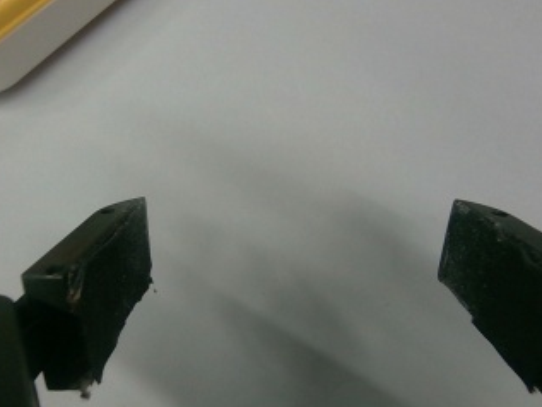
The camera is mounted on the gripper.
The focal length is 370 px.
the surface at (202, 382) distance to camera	5.0 in
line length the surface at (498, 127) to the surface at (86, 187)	7.5 in
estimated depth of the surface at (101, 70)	7.1 in
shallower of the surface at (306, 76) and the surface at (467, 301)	the surface at (467, 301)
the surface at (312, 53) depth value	7.5 in
